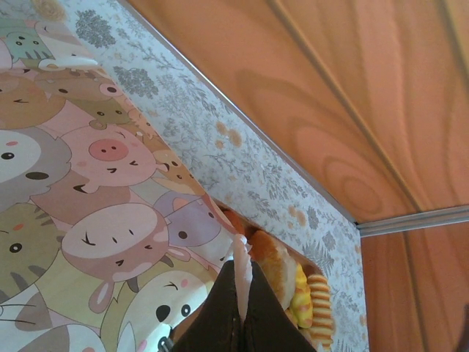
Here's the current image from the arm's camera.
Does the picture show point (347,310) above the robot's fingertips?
no

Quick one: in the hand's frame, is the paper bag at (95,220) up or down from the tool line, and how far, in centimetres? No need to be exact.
down 3

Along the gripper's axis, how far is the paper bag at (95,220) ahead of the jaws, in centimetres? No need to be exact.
8

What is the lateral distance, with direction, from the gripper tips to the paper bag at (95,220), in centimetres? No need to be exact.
left 9

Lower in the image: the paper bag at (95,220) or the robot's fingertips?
the robot's fingertips

